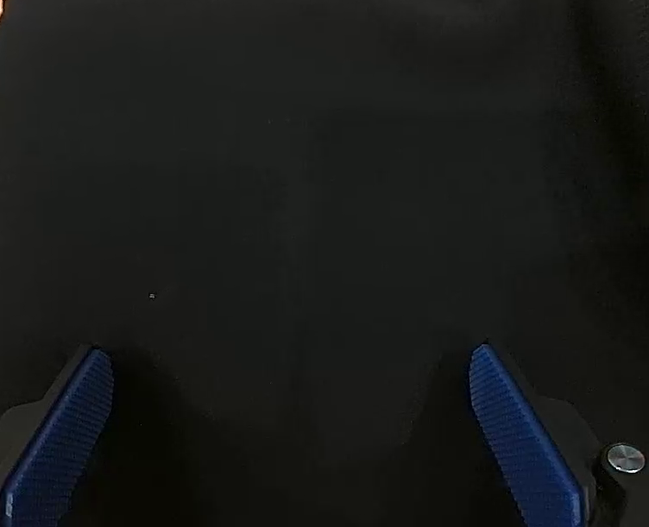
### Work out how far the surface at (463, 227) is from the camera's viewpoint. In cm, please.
~13.5 centimeters

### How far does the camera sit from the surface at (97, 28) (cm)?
~15.6 centimeters

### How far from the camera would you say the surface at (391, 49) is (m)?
~0.151 meters

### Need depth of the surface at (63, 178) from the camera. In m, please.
~0.139 meters

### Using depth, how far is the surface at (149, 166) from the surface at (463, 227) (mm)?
~86 millimeters

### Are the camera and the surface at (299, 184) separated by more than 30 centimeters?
No

